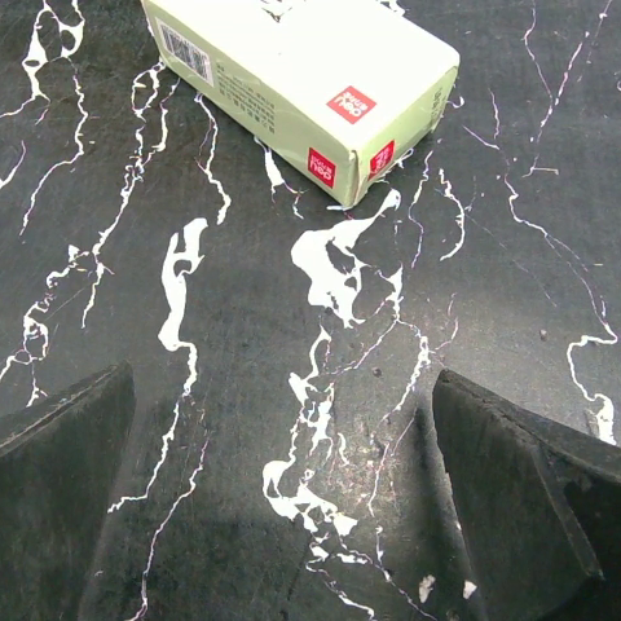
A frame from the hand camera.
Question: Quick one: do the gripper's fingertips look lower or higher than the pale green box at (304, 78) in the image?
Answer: Lower.

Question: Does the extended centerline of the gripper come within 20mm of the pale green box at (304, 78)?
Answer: No.

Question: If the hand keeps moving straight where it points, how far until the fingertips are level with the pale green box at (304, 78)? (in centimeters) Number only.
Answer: 9.0

